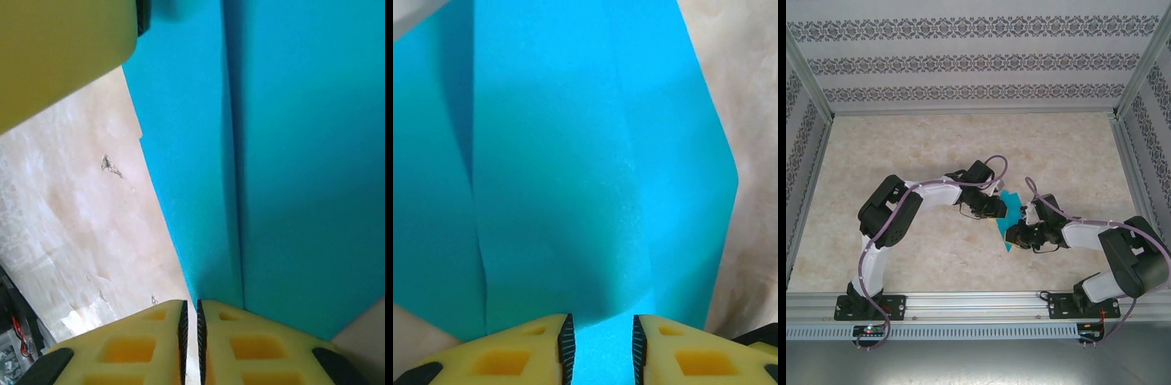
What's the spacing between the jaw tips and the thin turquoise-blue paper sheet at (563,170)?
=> 4.6cm
